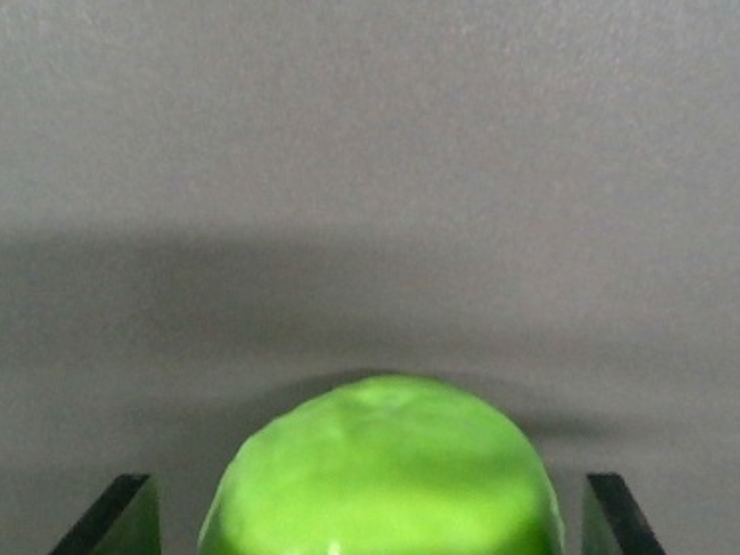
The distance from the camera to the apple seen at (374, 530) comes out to fourteen centimetres.
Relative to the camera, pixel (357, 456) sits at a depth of fifteen centimetres.
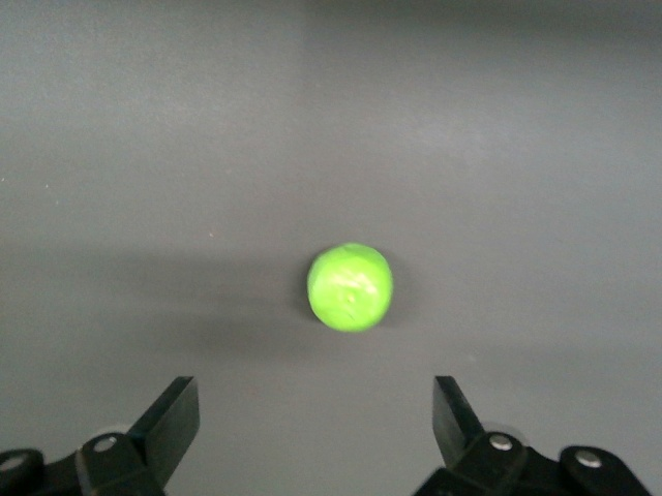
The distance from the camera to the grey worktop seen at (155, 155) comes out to thirty-seven centimetres.
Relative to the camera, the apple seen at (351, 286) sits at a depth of thirty-three centimetres.
